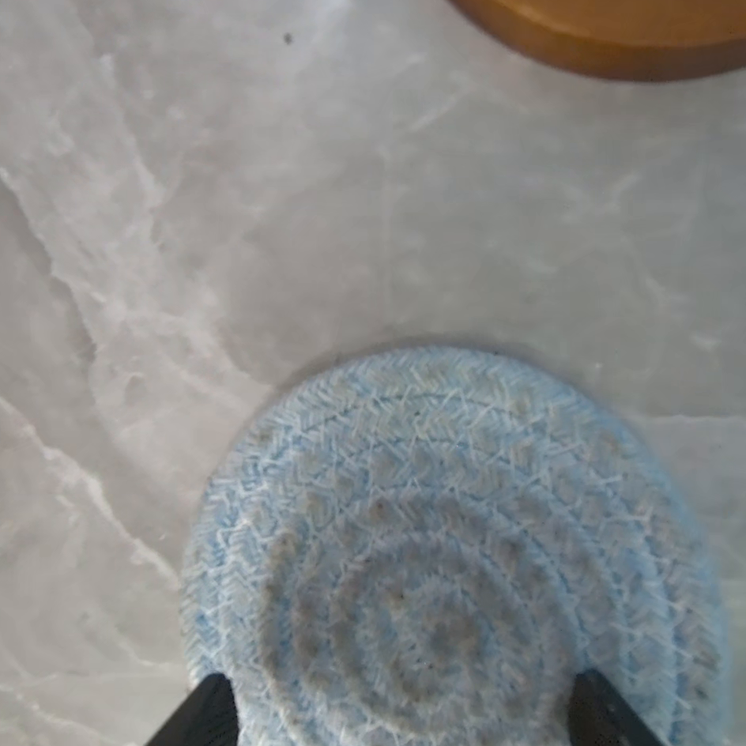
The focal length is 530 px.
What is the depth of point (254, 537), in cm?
10.8
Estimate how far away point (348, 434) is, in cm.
10.3
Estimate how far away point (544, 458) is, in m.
0.097
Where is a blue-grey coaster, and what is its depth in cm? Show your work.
Location: (448, 578)
Edge pixels: (184, 615), (724, 615)
Size in pixels = 724 - 184 = 540 px
True size ≈ 10.6 cm
Depth = focal length · true size / size in pixels = 530 · 10.6 / 540 = 10.4 cm
